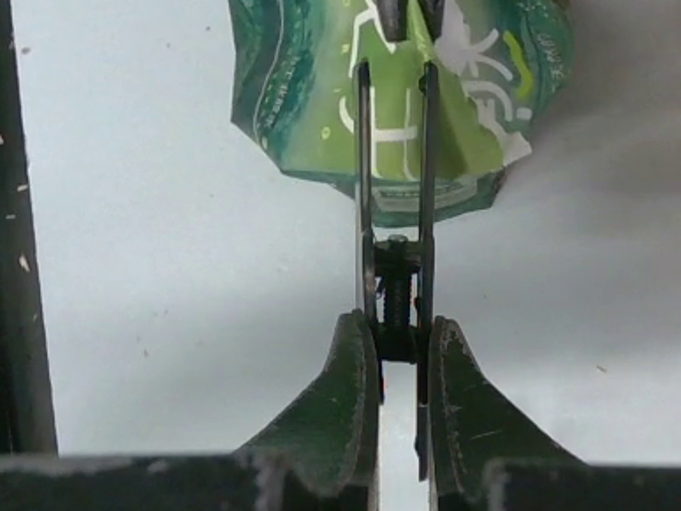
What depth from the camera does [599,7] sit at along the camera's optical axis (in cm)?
33.0

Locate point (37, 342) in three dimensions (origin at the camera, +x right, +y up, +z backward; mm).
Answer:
(-168, -49, -403)

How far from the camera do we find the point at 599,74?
1.087ft

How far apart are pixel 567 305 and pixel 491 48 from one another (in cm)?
16.3

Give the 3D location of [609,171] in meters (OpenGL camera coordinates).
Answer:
(0.134, 0.042, -0.332)

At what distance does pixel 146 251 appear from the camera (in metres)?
0.377

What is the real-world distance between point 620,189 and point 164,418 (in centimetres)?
26.5

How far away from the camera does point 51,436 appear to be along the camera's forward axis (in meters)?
0.398

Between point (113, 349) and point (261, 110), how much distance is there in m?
0.187

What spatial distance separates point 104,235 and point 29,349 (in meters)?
0.084

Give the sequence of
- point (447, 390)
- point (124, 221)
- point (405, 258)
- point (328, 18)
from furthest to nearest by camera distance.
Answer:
point (124, 221) → point (328, 18) → point (405, 258) → point (447, 390)

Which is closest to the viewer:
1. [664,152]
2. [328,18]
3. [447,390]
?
[447,390]

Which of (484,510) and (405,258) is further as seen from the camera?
(405,258)

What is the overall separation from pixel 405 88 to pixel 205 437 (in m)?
0.250

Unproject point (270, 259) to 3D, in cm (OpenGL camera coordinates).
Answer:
(-3.6, -0.2, -36.4)

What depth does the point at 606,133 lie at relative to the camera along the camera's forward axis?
13.05 inches

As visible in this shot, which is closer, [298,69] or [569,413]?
[298,69]

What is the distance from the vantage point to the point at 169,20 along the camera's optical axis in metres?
0.370

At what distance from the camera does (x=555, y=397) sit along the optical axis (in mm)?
339

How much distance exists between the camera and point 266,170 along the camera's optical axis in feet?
1.191

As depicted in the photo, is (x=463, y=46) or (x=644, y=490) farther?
(x=463, y=46)

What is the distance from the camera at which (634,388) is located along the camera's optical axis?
332 millimetres
